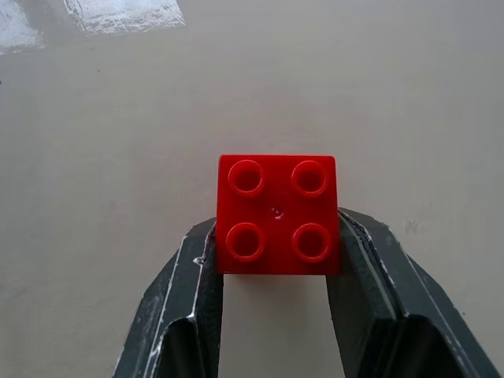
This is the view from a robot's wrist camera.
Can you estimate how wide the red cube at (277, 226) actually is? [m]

0.031

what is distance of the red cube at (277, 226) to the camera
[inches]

3.1

